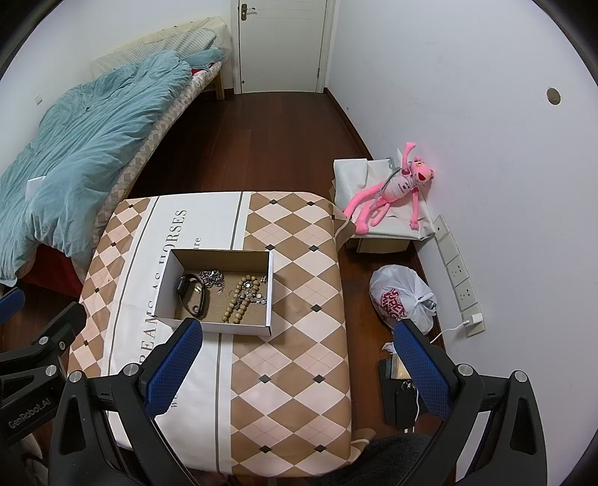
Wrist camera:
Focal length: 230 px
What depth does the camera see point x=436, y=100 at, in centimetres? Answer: ~59.2 centimetres
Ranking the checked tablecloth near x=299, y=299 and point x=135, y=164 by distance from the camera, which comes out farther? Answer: point x=135, y=164
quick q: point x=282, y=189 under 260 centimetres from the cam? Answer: yes
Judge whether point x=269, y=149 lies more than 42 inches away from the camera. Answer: yes
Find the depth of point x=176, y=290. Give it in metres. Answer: ~0.348 metres
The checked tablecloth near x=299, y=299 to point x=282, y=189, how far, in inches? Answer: ~35.1 inches
